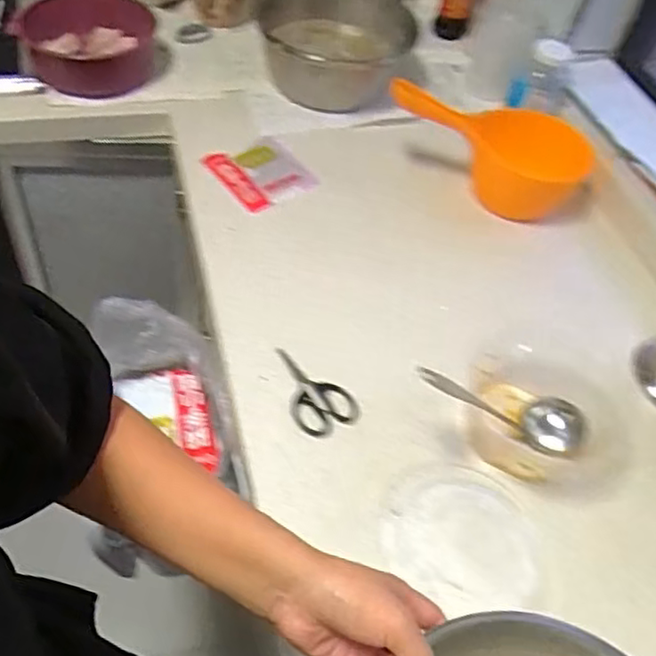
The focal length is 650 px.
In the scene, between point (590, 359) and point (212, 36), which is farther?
point (212, 36)

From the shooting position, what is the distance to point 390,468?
663mm

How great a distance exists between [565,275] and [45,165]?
79.5cm

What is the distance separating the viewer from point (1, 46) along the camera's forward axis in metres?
0.96

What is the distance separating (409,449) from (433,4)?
101.3cm

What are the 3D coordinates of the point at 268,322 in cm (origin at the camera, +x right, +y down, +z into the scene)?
(-7.1, -0.6, 76.0)

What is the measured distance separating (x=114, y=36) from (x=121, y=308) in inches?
20.35

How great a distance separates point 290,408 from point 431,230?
0.36 meters

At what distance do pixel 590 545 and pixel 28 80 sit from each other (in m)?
0.96

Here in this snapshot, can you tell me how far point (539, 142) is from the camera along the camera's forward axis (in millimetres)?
923

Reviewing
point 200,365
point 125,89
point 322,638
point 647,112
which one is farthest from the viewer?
point 647,112

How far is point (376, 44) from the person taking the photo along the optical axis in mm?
1086

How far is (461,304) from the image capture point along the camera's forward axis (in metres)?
0.82

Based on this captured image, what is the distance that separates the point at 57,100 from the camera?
3.129 feet

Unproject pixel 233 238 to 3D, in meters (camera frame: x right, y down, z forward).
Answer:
(-0.126, -0.118, 0.855)

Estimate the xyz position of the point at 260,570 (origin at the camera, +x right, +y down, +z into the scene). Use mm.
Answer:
(-40, 143, 383)

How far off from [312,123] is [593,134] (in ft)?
1.38

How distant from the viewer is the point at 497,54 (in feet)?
3.60

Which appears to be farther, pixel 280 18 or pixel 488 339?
pixel 280 18

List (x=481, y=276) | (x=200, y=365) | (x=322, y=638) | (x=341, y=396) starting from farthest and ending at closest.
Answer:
(x=481, y=276), (x=200, y=365), (x=341, y=396), (x=322, y=638)

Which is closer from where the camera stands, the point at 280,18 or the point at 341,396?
the point at 341,396

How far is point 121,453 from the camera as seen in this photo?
0.39m

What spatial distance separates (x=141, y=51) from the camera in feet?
3.20
